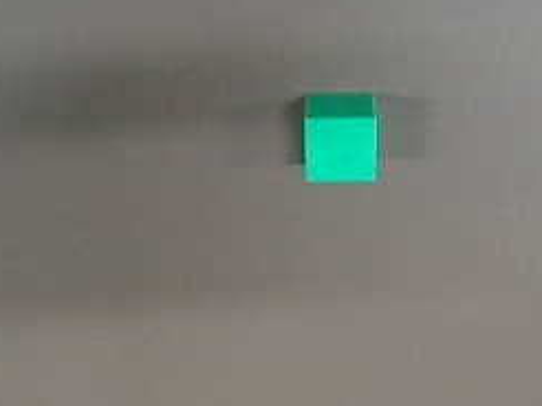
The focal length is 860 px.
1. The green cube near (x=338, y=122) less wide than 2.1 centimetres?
no
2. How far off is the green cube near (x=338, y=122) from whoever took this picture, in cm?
42.2 centimetres
